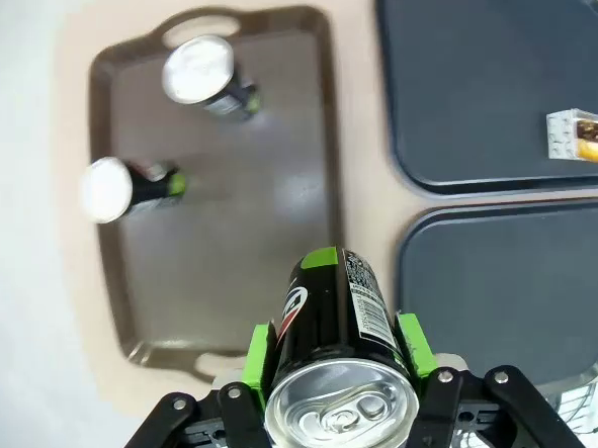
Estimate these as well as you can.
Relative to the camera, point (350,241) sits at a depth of 0.387 metres.
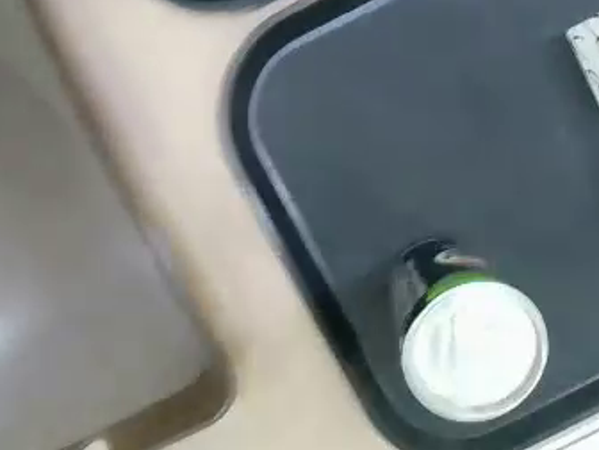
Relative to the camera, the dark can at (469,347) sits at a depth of 0.218 metres.
